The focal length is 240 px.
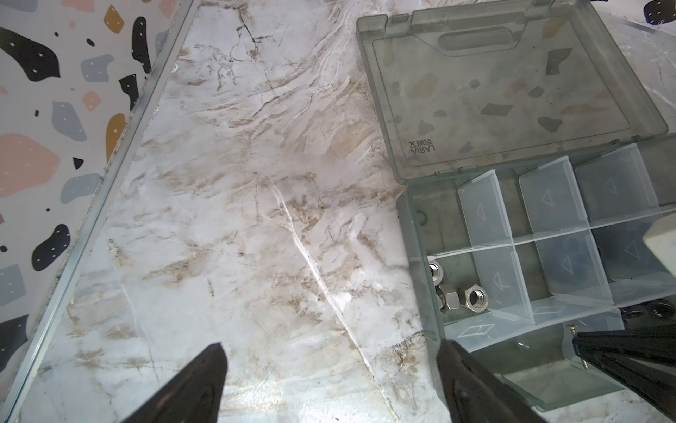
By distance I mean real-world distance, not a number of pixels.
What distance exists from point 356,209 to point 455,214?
0.11 meters

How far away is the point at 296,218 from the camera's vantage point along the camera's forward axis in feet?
0.83

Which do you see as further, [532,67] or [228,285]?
[532,67]

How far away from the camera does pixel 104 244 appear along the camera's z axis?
23.9cm

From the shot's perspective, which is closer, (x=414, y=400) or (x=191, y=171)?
(x=414, y=400)

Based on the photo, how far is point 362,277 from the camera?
247 millimetres

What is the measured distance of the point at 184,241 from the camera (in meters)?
0.24

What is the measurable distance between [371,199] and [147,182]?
23.9 cm

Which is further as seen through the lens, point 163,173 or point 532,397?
point 163,173

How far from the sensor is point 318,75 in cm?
27.9

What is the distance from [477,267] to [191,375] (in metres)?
0.27

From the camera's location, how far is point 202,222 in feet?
0.81

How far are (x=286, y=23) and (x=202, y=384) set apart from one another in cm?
34.6

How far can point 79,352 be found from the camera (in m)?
0.22

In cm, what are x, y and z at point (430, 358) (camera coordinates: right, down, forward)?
(9.7, 12.7, 23.8)

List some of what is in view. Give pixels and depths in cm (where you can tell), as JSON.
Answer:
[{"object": "lid", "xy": [513, 92], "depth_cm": 28.9}, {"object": "screw", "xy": [571, 328]}]

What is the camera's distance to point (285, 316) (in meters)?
0.24

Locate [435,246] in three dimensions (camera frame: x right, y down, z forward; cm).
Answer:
(11.0, 2.4, 25.5)
